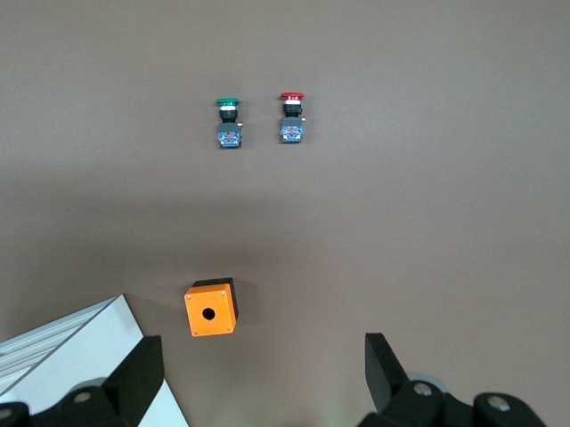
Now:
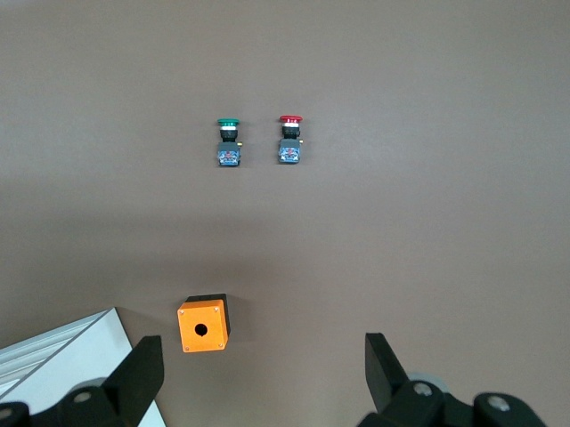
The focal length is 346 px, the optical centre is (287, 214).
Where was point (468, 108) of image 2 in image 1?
[479, 78]
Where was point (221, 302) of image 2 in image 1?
[227, 286]
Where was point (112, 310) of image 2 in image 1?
[120, 296]
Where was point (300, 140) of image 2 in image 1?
[302, 118]
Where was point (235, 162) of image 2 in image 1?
[236, 143]
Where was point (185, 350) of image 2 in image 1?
[194, 334]
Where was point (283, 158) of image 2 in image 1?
[285, 138]
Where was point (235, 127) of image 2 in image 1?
[235, 107]
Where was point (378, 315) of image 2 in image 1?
[386, 294]
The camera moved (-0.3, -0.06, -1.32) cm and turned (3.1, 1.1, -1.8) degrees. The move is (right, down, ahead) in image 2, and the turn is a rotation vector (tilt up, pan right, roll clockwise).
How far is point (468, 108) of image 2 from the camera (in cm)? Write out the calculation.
In image 1: (479, 78)
Lens distortion: small
Without the rotation = (479, 78) rotated by (-3.1, -1.1, 1.8) degrees = (471, 106)
Disparity in x = 471 − 468 = 3 px, too small to triangulate
Depth ≈ 59.1 cm
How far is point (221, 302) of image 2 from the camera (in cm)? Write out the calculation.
In image 1: (227, 286)
Lens distortion: small
Without the rotation = (227, 286) rotated by (-3.1, -1.1, 1.8) degrees = (217, 304)
Disparity in x = 217 − 221 = -4 px, too small to triangulate
Depth ≈ 60.1 cm
